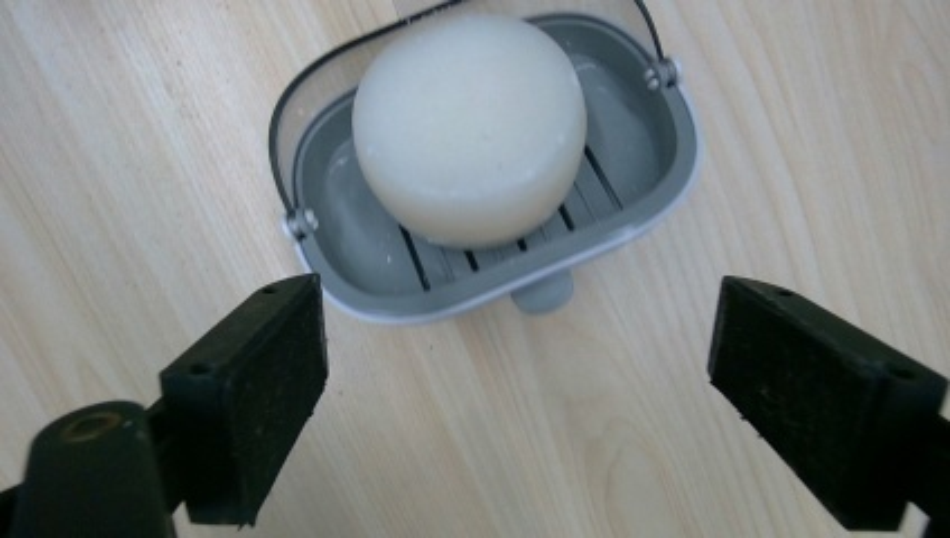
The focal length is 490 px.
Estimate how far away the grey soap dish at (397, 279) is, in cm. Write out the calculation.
Real size ≈ 16.2 cm
Edge pixels: (274, 174), (698, 141)
Size in pixels = sqrt((698 - 274)^2 + (174 - 141)^2) = 425 px
Depth = focal length * real size / size in pixels = 490 * 16.2 / 425 = 18.7 cm
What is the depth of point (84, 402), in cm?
19.8
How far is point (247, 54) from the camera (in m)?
0.185
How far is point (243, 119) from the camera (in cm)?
18.8
